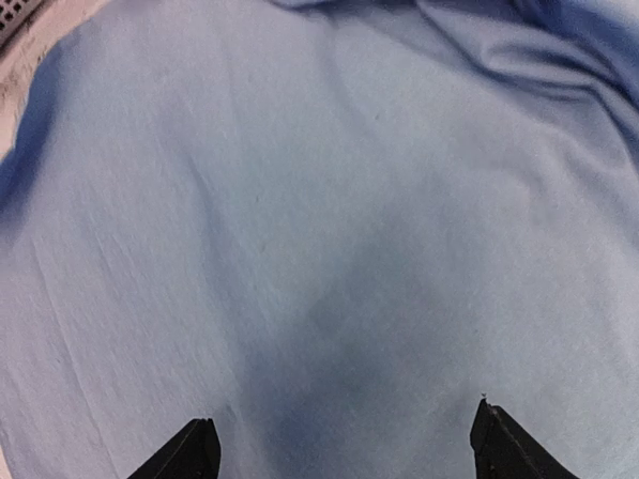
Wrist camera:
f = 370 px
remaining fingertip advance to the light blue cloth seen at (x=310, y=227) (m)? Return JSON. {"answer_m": 0.067}
